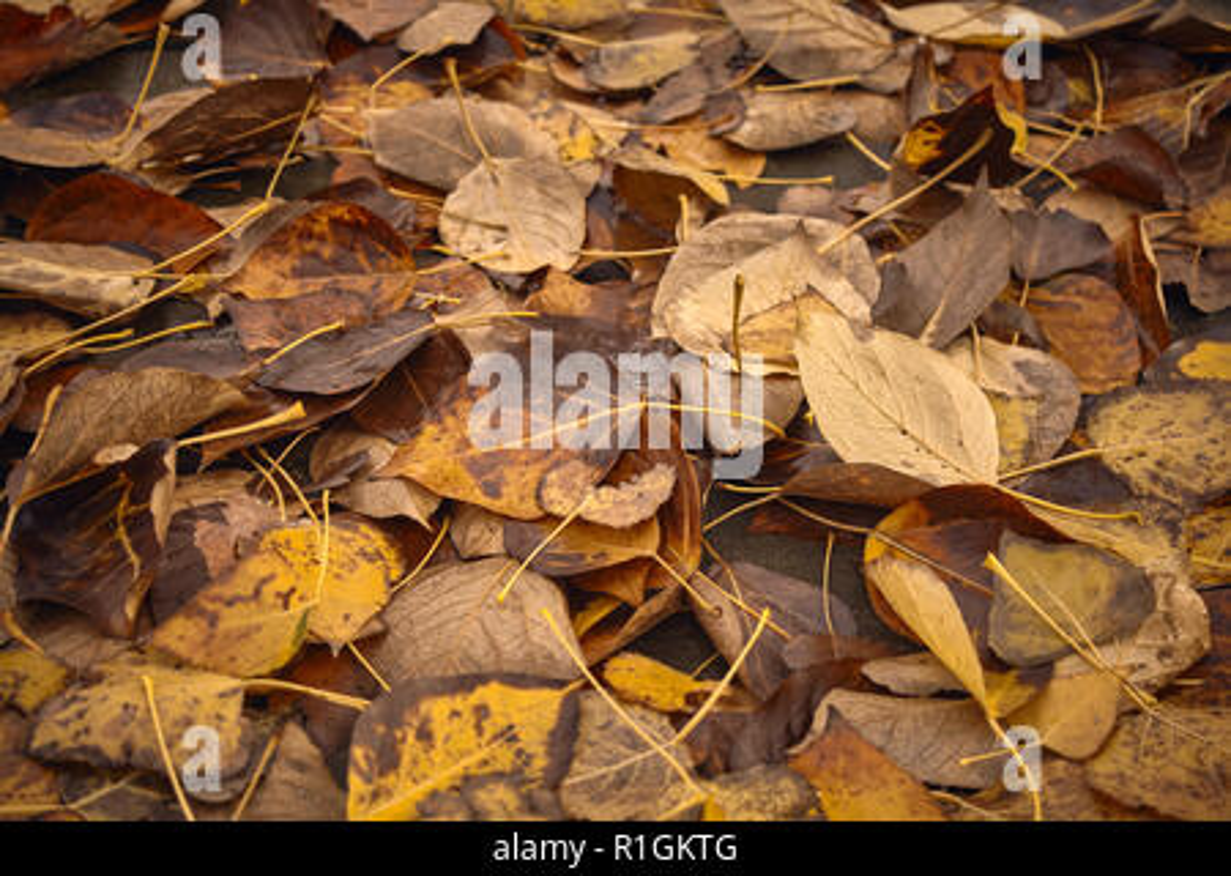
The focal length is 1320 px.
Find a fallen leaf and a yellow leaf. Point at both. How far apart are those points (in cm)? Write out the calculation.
Fallen leaf: at (458, 740), depth ~ 30.4 cm
Yellow leaf: at (285, 598), depth ~ 32.6 cm
Gap across the image ~ 5.4 cm
Depth gap = 32.6 - 30.4 = 2.2 cm
Total distance = sqrt(gap across the image**2 + depth gap**2) = sqrt(5.4**2 + 2.2**2) = 5.8 cm
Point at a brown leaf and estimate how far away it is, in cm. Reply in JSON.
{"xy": [474, 625], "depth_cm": 33.0}
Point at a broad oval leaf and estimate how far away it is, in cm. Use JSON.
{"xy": [895, 403], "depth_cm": 34.6}
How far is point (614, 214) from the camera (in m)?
0.426
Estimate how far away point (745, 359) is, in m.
0.369
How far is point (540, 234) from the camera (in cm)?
40.8
